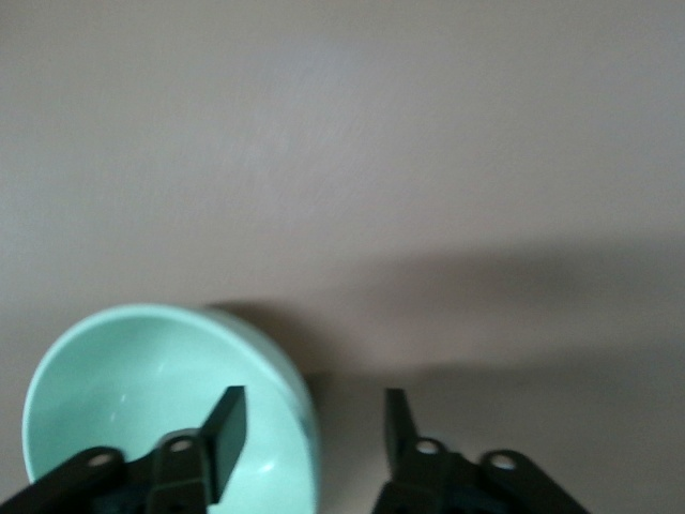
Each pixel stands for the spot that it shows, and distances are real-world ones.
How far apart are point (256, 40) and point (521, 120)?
0.131m

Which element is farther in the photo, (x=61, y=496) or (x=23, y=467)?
(x=23, y=467)

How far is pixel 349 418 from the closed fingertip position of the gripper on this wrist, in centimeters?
5.7

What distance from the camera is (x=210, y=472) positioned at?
4.63 inches

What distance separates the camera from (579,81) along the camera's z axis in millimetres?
178

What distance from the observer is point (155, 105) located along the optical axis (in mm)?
214

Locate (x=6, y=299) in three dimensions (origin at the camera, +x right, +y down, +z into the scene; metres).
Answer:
(-0.201, 0.024, 0.244)

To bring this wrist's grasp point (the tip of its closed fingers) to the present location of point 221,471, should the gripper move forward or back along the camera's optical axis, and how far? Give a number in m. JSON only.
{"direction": "back", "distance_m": 0.038}

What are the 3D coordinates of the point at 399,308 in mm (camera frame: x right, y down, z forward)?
(27, 25, 204)

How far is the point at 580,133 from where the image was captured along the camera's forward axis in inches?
7.11

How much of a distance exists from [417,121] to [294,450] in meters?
0.169

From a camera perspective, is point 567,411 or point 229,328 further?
point 567,411

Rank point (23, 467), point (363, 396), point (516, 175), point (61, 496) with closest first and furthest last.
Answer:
point (61, 496), point (516, 175), point (363, 396), point (23, 467)

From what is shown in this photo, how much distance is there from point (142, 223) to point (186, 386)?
0.296 feet

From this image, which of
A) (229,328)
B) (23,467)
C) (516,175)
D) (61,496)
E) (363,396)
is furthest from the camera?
(23,467)

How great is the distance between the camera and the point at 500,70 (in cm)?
18.3

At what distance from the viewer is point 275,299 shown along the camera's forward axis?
21.4cm

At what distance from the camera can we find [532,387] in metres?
0.197

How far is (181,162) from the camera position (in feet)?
0.706

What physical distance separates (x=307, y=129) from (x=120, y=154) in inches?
4.12

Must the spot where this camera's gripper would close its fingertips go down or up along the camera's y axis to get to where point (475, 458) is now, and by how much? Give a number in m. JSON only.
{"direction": "down", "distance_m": 0.040}

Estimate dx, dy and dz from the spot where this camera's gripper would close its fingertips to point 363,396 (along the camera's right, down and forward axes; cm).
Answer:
(2.0, 1.1, 4.8)

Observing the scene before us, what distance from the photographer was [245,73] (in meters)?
0.204

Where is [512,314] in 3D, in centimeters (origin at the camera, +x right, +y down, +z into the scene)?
(7.9, 2.6, 19.4)

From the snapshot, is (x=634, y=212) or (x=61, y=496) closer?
(x=61, y=496)

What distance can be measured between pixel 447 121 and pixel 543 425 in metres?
0.151

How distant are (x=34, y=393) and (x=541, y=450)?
229 mm
